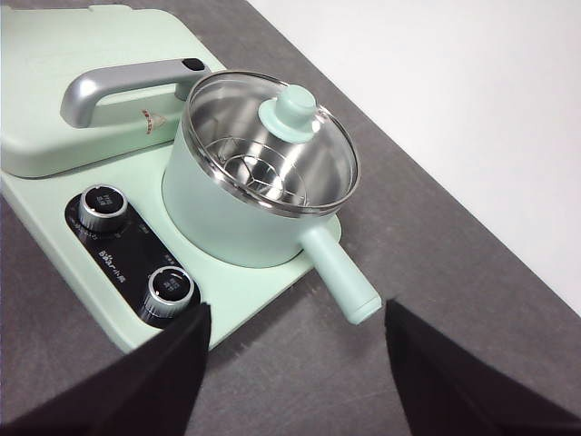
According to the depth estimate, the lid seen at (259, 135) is 0.388 meters from the camera.
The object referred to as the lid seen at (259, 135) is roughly 0.153 meters long.
